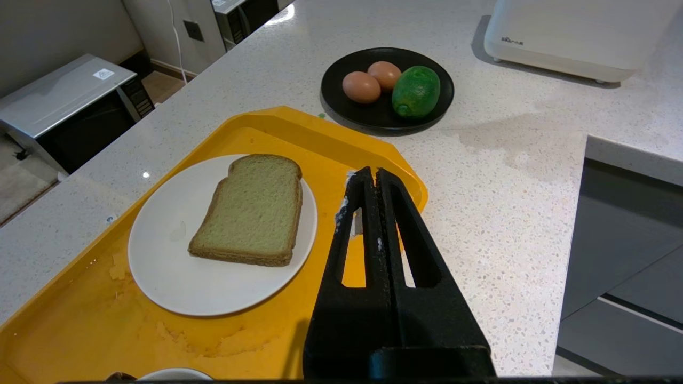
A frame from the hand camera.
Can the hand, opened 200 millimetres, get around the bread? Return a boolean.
true
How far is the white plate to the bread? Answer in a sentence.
I get 101 millimetres.
